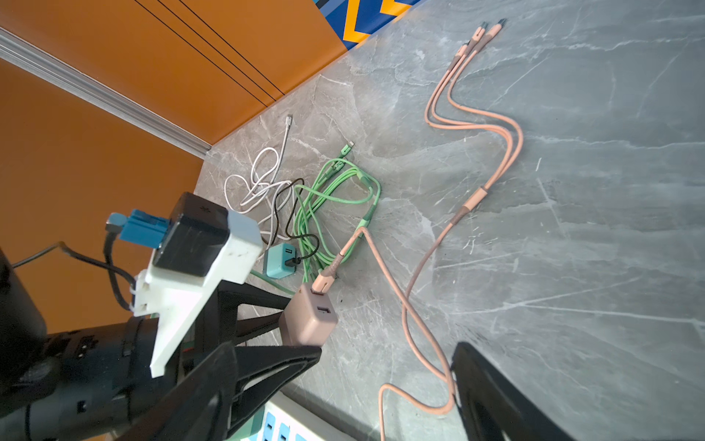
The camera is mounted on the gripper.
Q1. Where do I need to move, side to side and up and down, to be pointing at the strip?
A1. Left by 2.8 in, down by 8.5 in

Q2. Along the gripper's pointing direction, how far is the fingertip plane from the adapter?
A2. ~2.8 in

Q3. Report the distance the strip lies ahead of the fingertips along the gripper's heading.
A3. ~3.1 in

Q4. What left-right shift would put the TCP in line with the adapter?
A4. Left by 1.0 in

